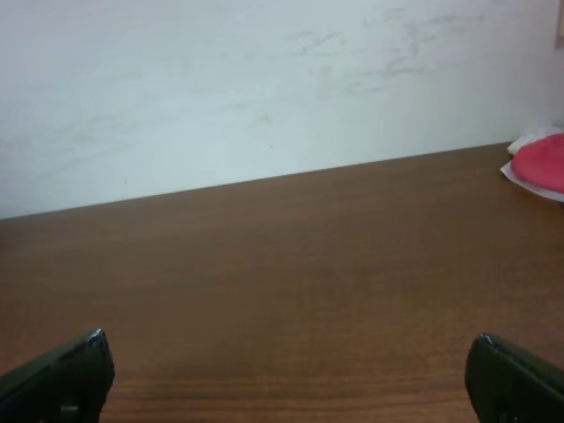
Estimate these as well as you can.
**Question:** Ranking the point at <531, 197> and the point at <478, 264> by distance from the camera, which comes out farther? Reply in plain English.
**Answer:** Between the point at <531, 197> and the point at <478, 264>, the one lying at greater depth is the point at <531, 197>.

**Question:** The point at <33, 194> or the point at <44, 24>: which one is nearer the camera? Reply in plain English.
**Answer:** Looking at the point at <33, 194> and the point at <44, 24>, what sits nearer the lens is the point at <44, 24>.

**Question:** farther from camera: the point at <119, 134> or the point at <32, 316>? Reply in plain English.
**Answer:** Of the point at <119, 134> and the point at <32, 316>, the more remote from the camera is the point at <119, 134>.

